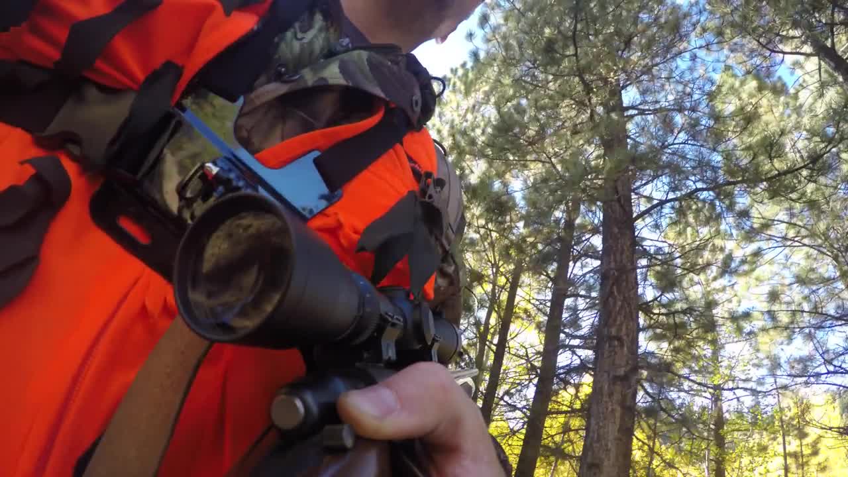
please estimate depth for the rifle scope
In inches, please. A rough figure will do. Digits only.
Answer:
15
